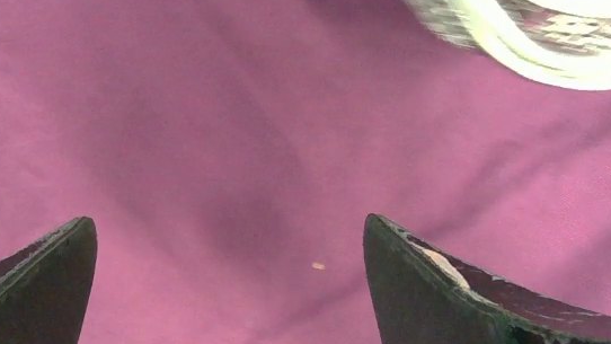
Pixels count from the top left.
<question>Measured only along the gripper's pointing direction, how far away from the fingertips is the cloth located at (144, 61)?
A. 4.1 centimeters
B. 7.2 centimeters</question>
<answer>B.</answer>
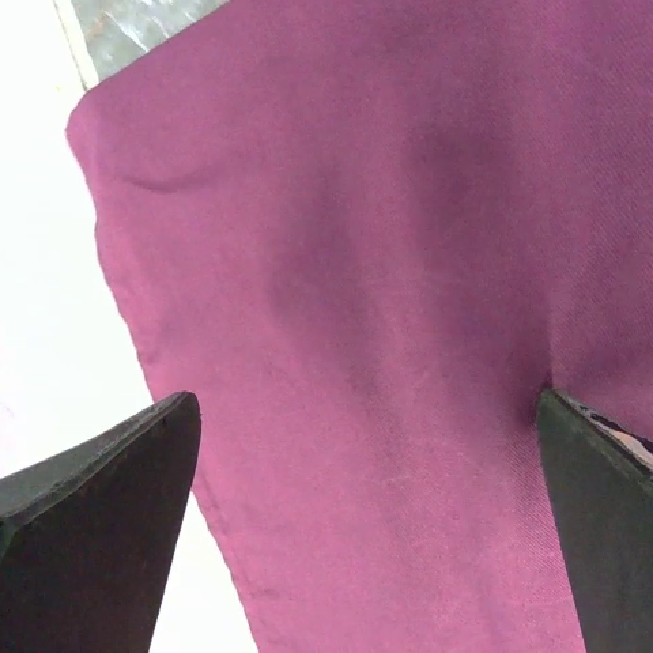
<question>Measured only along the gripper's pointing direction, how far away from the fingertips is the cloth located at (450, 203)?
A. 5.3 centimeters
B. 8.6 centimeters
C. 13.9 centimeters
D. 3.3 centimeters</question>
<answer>D.</answer>
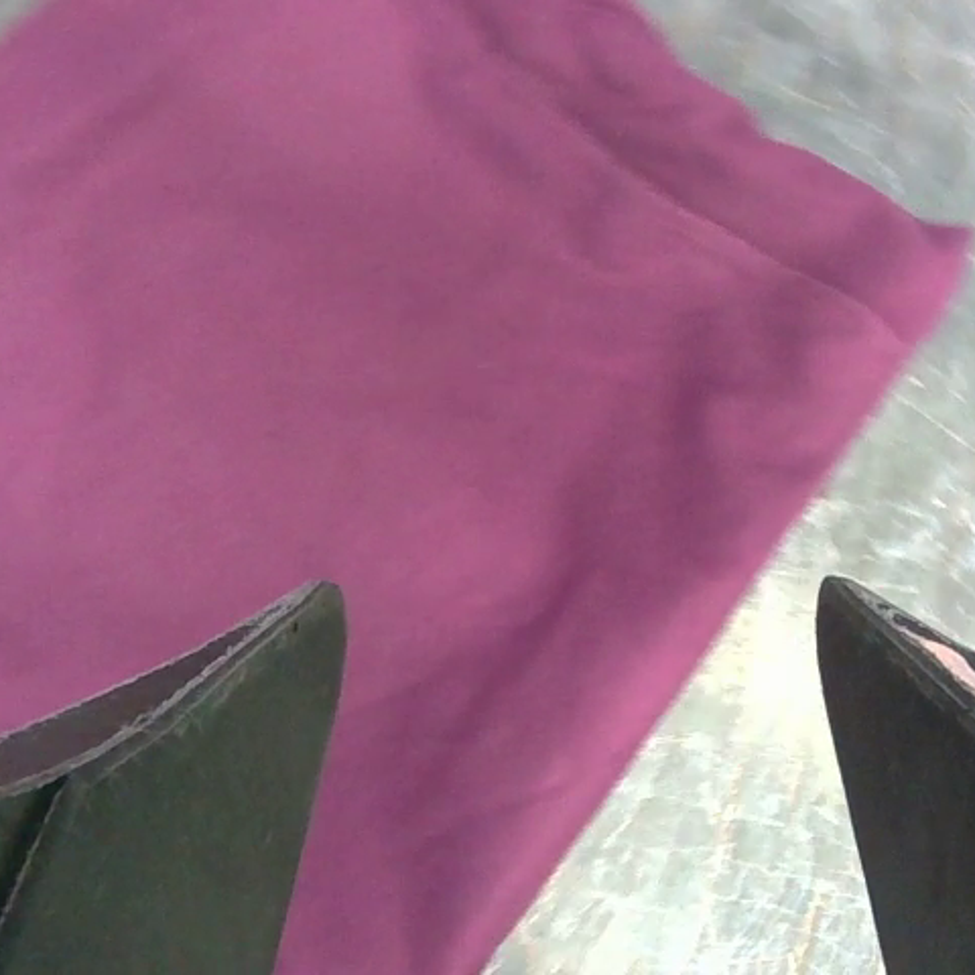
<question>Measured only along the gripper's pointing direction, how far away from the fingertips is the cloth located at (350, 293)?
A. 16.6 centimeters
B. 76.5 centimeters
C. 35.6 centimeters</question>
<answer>A.</answer>
